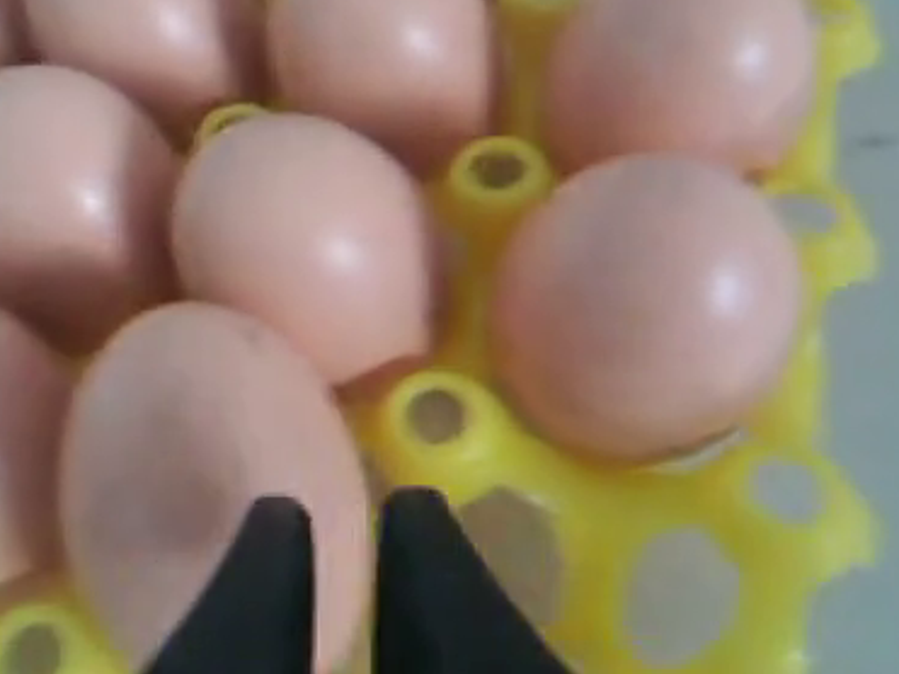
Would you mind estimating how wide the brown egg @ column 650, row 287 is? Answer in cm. 4.2
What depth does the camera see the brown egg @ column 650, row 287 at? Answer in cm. 16.2
